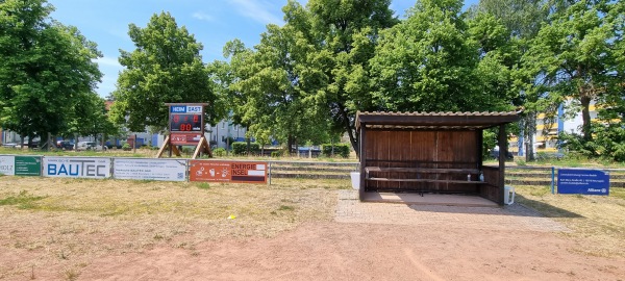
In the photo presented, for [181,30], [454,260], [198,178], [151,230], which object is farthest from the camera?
[181,30]

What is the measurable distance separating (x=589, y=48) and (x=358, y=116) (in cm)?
2463

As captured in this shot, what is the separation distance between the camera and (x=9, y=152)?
964 inches

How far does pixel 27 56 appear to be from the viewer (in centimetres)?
2842

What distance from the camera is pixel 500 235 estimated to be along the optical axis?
704cm

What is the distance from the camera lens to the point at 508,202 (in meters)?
10.6

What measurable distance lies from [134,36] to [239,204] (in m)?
31.7

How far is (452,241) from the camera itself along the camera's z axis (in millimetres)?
6477

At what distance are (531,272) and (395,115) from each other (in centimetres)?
538

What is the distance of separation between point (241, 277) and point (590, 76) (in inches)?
1251

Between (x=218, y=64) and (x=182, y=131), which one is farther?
(x=218, y=64)

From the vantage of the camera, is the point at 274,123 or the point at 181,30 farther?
the point at 181,30

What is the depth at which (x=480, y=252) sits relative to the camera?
5852 mm

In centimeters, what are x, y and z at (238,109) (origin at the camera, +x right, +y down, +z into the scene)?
(-718, -296, 3253)

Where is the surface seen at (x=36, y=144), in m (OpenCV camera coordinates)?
(-26.93, 0.36, 32.97)

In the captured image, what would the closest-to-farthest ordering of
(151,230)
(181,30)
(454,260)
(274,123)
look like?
(454,260), (151,230), (274,123), (181,30)

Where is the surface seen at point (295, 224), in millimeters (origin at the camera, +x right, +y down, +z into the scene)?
(-397, 1939, 7801)

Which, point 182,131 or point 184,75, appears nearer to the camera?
point 182,131

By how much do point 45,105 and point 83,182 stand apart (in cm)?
2157

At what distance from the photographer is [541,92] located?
28297 mm

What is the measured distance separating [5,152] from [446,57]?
105 feet

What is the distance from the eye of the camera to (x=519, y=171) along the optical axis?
17031 millimetres

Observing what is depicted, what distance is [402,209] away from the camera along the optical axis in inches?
379
